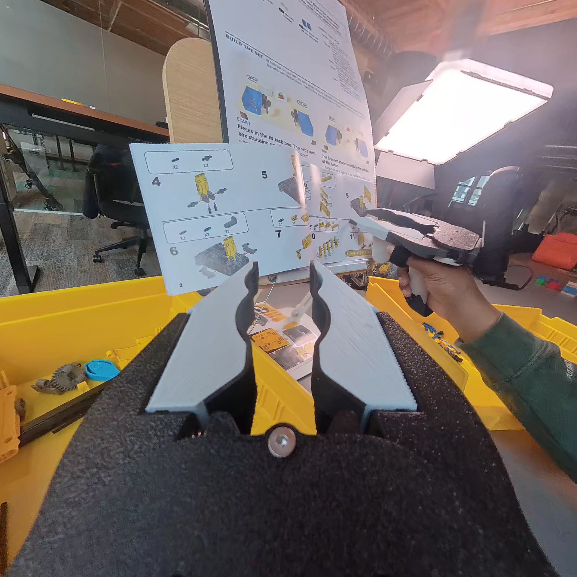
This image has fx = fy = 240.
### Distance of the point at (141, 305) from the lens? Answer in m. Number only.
0.325

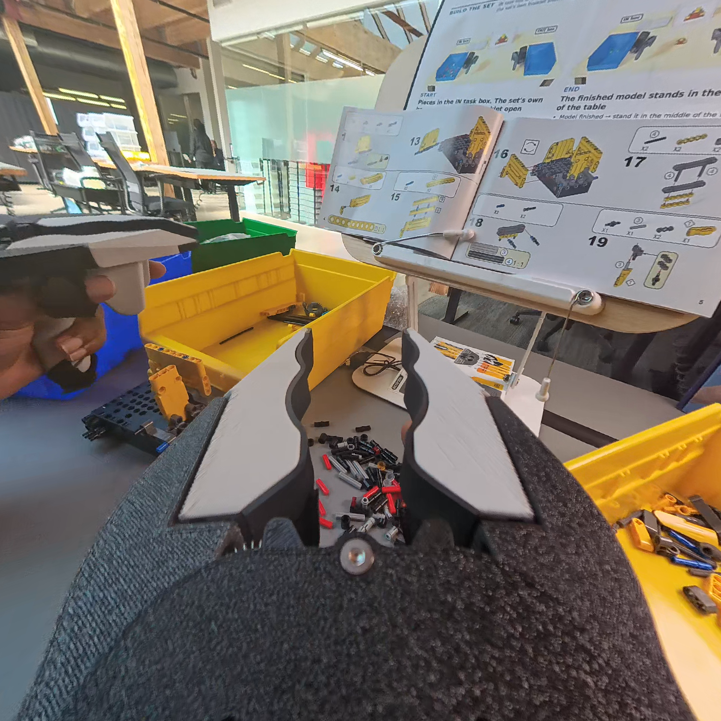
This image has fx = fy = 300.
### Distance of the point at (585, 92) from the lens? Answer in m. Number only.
0.243

